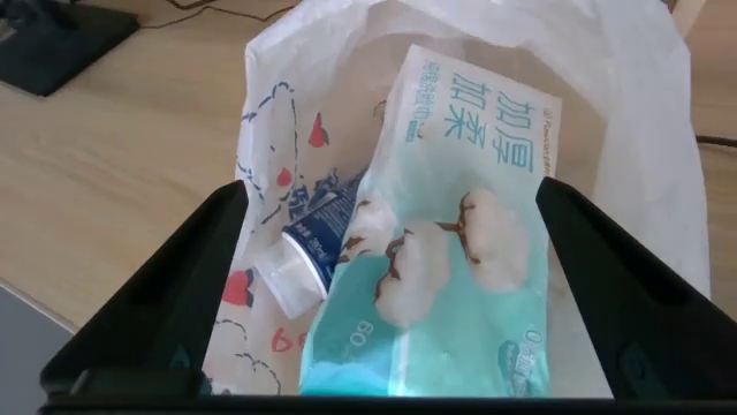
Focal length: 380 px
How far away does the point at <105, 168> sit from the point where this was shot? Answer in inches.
13.9
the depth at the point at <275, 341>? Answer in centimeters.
19.0
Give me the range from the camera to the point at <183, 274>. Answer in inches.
3.2
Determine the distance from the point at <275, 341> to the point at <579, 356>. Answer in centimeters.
15.0
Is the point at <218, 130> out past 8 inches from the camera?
yes
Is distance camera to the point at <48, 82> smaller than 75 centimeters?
yes
